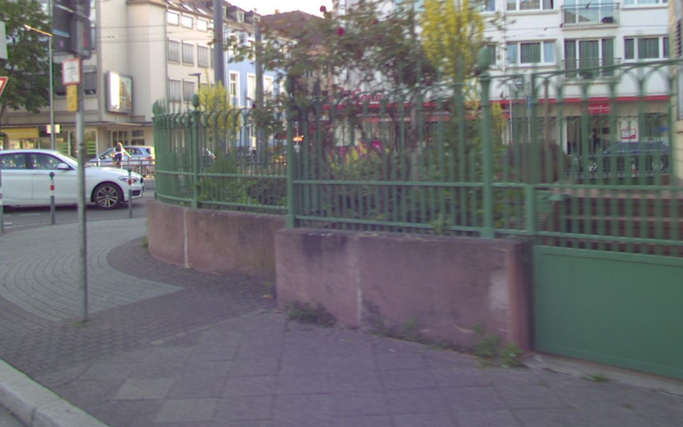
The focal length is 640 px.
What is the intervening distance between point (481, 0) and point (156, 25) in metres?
47.7

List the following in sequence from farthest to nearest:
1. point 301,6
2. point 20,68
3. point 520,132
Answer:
point 20,68 > point 301,6 > point 520,132

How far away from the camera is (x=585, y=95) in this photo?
144 inches

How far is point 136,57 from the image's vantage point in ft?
156

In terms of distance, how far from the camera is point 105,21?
1724 inches

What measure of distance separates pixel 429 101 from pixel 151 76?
46483 millimetres

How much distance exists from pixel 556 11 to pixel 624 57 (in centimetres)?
3283

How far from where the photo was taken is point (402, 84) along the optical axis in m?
4.60

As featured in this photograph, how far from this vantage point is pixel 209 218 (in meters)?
6.56

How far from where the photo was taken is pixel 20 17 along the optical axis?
36918 millimetres

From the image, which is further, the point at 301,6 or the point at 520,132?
the point at 301,6

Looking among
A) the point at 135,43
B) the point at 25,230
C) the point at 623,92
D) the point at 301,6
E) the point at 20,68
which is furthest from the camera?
the point at 135,43

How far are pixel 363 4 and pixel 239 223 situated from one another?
2368 millimetres

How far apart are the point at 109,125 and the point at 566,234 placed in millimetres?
45342

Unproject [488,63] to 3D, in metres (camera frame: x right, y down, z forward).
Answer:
(0.95, -0.94, 4.06)

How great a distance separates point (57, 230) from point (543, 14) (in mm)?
29432

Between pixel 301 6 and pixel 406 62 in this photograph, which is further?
pixel 301 6

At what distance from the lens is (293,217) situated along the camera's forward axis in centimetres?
593

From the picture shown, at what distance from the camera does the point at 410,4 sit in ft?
15.6

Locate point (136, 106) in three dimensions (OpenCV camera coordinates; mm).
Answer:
(-15848, -8055, 47892)

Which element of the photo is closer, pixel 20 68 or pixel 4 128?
pixel 20 68

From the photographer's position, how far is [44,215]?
14111 mm

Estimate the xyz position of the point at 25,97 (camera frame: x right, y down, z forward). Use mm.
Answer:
(-20071, -7159, 39129)
